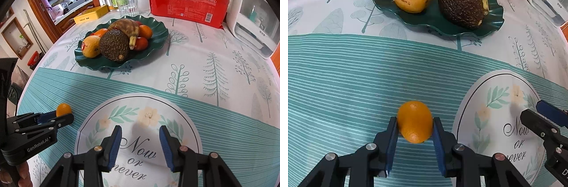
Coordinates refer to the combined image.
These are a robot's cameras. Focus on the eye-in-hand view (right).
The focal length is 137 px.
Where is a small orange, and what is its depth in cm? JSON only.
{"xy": [415, 121], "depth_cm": 10.3}
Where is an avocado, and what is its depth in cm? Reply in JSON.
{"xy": [461, 3], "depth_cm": 13.3}
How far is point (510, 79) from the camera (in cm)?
16.2
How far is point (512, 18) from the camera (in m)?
0.221
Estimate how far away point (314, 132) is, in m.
0.114
